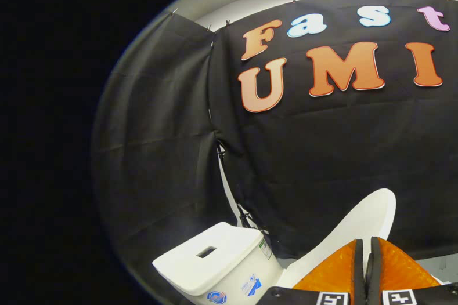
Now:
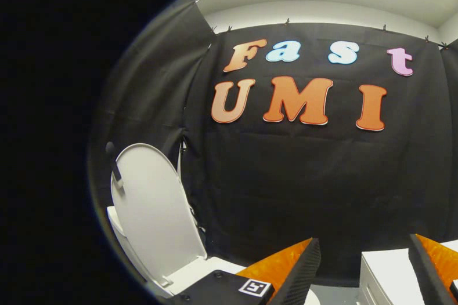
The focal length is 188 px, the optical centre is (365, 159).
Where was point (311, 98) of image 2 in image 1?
[359, 63]
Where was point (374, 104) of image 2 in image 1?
[426, 60]
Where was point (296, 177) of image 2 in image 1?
[366, 150]
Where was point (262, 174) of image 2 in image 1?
[325, 155]
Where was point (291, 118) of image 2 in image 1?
[342, 87]
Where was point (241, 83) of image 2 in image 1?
[269, 66]
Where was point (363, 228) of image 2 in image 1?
[442, 190]
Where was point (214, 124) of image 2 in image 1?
[251, 116]
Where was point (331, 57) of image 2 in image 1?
[363, 21]
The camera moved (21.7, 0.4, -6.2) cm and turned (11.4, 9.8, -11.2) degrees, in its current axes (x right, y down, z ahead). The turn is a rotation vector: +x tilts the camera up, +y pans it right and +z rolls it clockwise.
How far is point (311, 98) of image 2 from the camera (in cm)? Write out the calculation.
Same point in image 1: (359, 63)
Lens distortion: too large to triangulate
Depth: about 98.6 cm
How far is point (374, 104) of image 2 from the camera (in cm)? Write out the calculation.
Same point in image 1: (426, 60)
Lens distortion: too large to triangulate
Depth: about 104.6 cm
